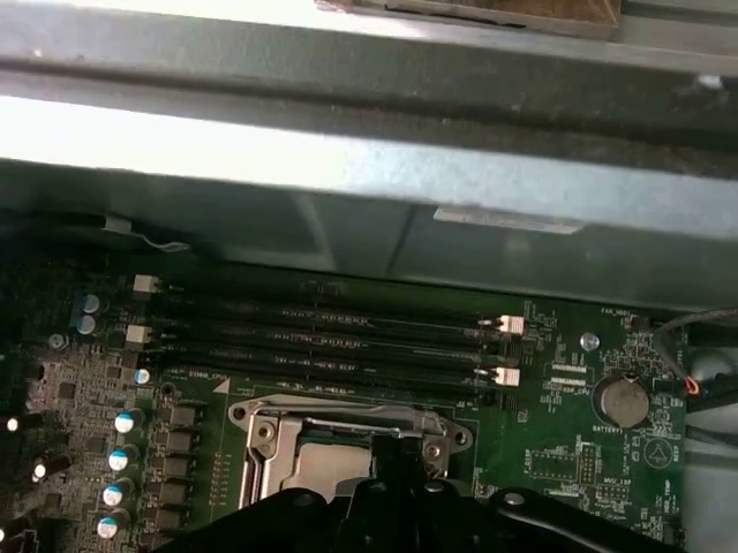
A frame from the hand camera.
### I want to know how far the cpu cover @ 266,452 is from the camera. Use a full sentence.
The depth of the cpu cover @ 266,452 is 7.4 inches.

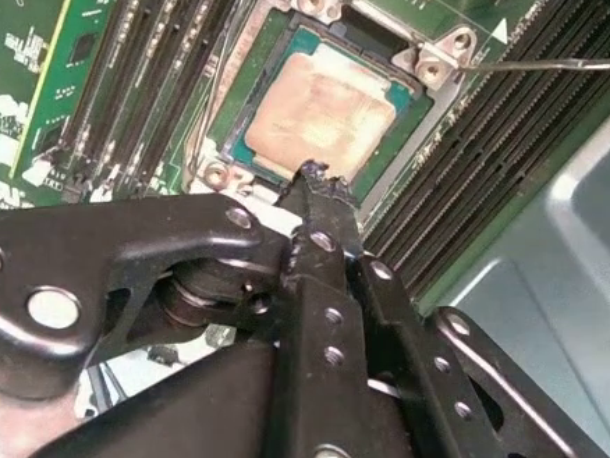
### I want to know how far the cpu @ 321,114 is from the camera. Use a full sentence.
The depth of the cpu @ 321,114 is 7.5 inches.

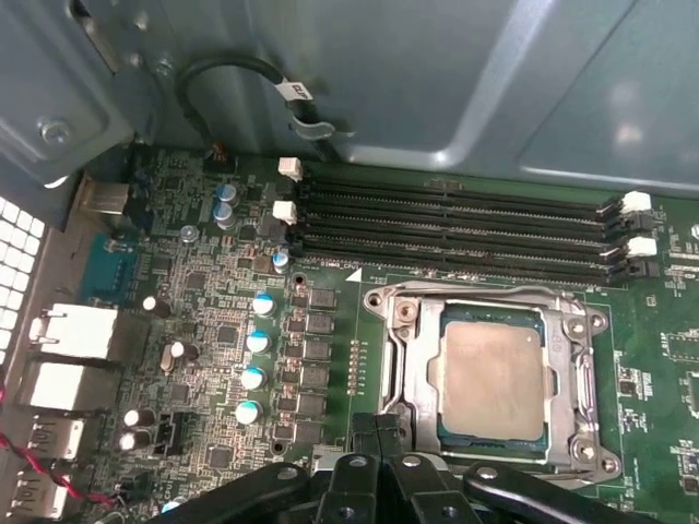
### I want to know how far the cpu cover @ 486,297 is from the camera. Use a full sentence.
The depth of the cpu cover @ 486,297 is 7.2 inches.

